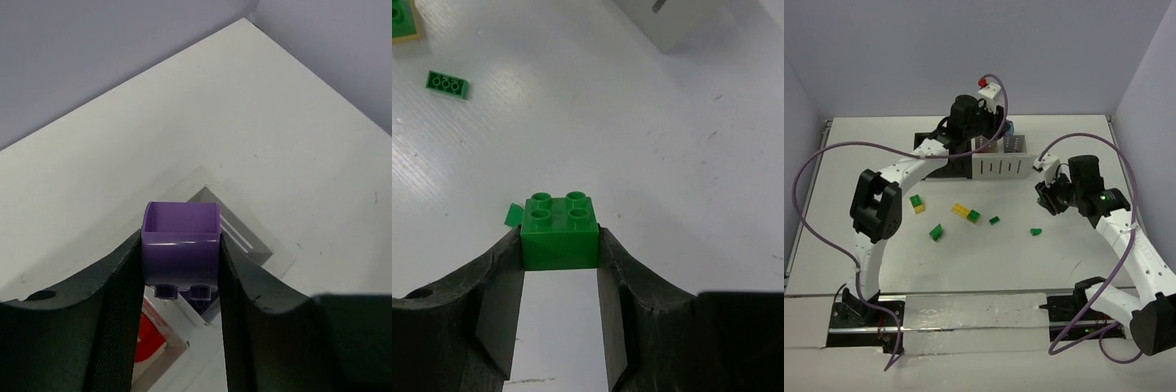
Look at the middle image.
closer to camera: the point at [661, 259] or the green four-stud lego at [559, 232]? The green four-stud lego at [559, 232]
distance camera the point at [653, 268]
Answer in meters. ~0.326 m
Find the distance between the point at [431, 181] and the camera. Answer in meters. ~0.286 m
I'd like to know the distance between the green four-stud lego at [559, 232] and the point at [754, 55]. Answer in meters. ~0.305 m
The point at [783, 106] from the point at [679, 200], distance? Answer in meters. ~0.144 m
how far away is the point at [679, 200] from the camera in this shot
Answer in meters. ~0.324 m
Any idea how far the point at [431, 181] is from the point at [661, 259]? Answer in meters. ~0.233 m
